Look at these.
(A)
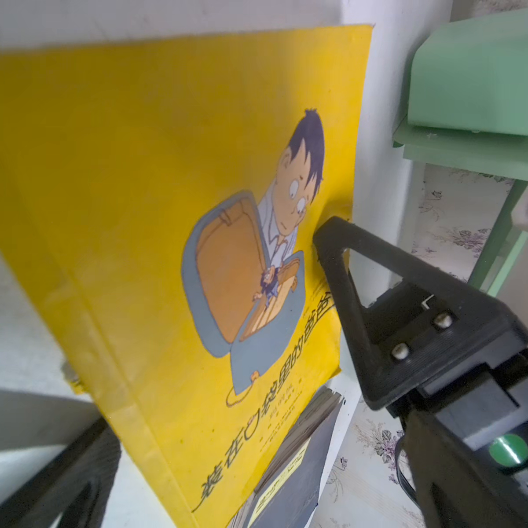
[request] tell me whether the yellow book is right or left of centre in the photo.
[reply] left
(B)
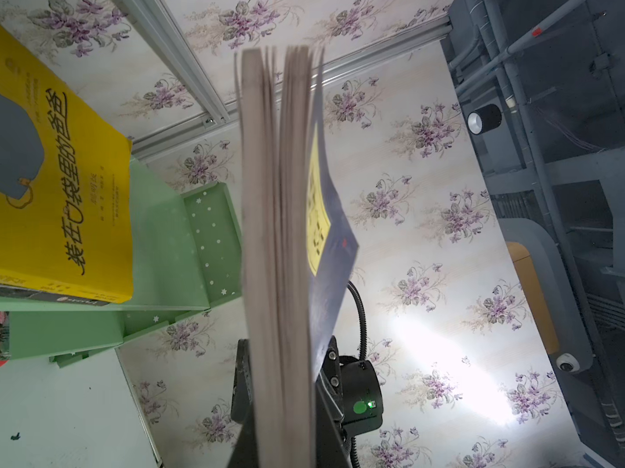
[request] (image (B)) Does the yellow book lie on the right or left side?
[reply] left
